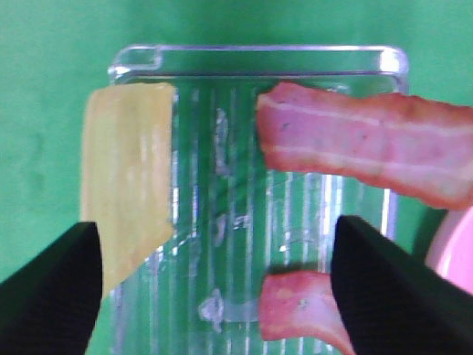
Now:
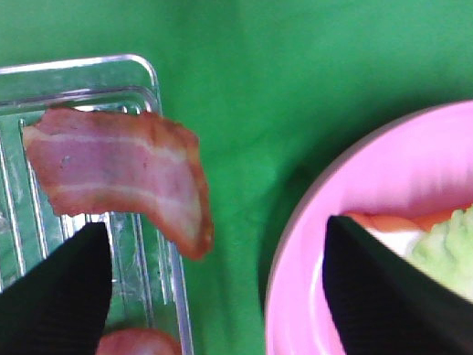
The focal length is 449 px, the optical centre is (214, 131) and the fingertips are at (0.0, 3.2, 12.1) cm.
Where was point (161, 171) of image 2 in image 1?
[408, 142]
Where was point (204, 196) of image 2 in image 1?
out of view
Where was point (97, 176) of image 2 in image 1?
[306, 142]
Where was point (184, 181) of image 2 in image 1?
[453, 151]
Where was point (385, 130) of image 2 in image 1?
out of view
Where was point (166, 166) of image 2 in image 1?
[422, 138]
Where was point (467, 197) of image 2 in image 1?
out of view
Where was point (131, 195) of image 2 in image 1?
[339, 161]
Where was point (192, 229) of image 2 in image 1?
[454, 187]
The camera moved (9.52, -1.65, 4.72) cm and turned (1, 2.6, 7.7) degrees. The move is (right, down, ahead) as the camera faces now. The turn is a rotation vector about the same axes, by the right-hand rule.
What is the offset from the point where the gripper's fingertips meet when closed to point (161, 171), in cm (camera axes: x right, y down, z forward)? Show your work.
Match in image 1: (408, 142)
Lens distortion: small
With the camera's turn undone = (408, 142) rotated by (-1, -2.6, -7.7) degrees = (385, 125)
Disparity in x = 385 - 161 = 224 px
Pixels from centre = 385 - 214 = 171 px
Depth = (focal length * move right - pixels from centre * move ahead) / disparity = (449 * 9.52 - 171 * 4.72) / 224 = (4274.48 - 807.12) / 224 = 3467.36 / 224 = 15.5 cm
Right of the camera = (x - centre x) * depth / focal length = (161 - 214) * 15.5 / 449 = -1.8 cm
Down from the camera = (y - centre y) * depth / focal length = (171 - 131) * 15.5 / 449 = 1.4 cm
From the fingertips = (right, down, depth) - fingertips = (-1.8, 1.4, 15.5) - (0.0, 3.2, 12.1) = (-1.8, -1.8, 3.4) cm
Between the fingers? no
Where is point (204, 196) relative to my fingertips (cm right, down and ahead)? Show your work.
Match in image 1: out of view, so can't triangulate
Depth by eye ≈ 12.5 cm
Right of the camera = (x - centre x) * depth / focal length = (204 - 214) * 12.5 / 449 = -0.3 cm
Down from the camera = (y - centre y) * depth / focal length = (196 - 131) * 12.5 / 449 = 1.8 cm
From the fingertips = (right, down, depth) - fingertips = (-0.3, 1.8, 12.5) - (0.0, 3.2, 12.1) = (-0.3, -1.4, 0.4) cm
Between the fingers? maybe
